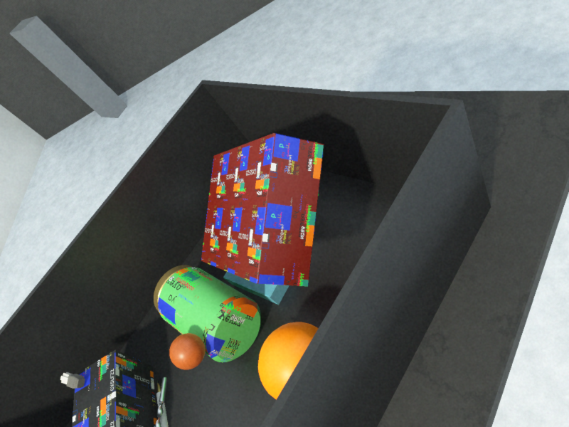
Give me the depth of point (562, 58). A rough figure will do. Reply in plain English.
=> The estimated depth of point (562, 58) from the camera is 1.61 m.
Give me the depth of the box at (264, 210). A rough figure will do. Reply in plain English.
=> The estimated depth of the box at (264, 210) from the camera is 0.41 m.
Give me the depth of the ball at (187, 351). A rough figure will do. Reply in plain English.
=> The estimated depth of the ball at (187, 351) from the camera is 0.47 m.
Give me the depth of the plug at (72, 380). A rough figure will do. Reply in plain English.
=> The estimated depth of the plug at (72, 380) from the camera is 0.54 m.
